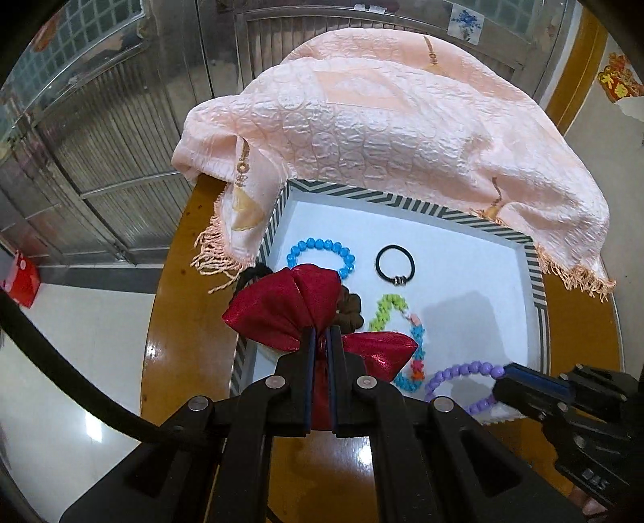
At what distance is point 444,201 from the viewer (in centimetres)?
30.2

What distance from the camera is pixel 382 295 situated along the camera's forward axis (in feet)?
0.786

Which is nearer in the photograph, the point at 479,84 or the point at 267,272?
the point at 267,272

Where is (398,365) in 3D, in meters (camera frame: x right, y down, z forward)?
(0.042, 0.052, 0.125)

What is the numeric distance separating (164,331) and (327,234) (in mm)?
207

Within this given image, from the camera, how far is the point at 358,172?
26.9cm

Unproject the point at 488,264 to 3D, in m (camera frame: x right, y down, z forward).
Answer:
(0.209, -0.007, 0.262)

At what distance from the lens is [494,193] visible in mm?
280

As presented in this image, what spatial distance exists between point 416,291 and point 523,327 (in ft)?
0.536

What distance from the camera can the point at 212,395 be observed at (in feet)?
0.636

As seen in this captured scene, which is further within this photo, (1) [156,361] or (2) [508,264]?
(2) [508,264]

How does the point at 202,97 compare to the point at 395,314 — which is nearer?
the point at 395,314

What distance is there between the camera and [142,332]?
3.155ft

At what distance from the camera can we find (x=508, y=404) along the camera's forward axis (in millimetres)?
99

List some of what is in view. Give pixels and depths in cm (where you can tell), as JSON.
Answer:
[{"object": "tabletop", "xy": [192, 322], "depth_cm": 22.4}, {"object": "tray", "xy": [538, 277]}, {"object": "blue bracelet", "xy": [322, 252]}, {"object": "black hair tie", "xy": [395, 262]}, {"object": "red bow", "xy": [298, 305], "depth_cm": 11.9}, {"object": "purple bracelet", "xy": [463, 381]}]

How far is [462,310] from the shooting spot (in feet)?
0.775

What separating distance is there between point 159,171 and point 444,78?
779 millimetres

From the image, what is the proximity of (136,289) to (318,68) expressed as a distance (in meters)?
1.348
